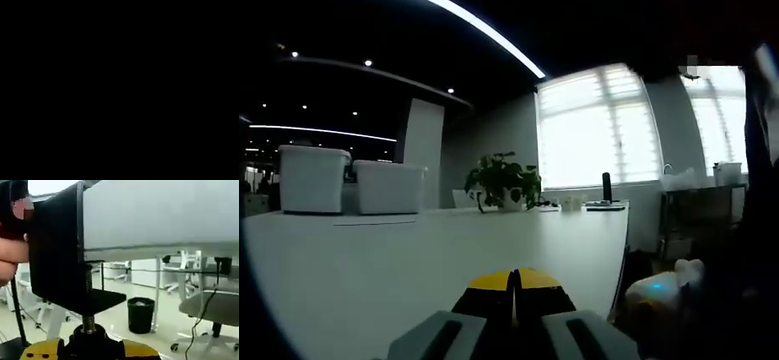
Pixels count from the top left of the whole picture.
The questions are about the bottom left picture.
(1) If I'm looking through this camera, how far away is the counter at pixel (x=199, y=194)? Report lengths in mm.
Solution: approx. 27 mm
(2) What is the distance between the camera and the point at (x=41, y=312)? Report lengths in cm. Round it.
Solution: approx. 145 cm
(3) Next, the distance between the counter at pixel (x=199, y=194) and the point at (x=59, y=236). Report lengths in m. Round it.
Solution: approx. 0.06 m
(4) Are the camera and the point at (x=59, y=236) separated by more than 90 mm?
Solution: no
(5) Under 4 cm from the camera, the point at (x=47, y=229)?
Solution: no
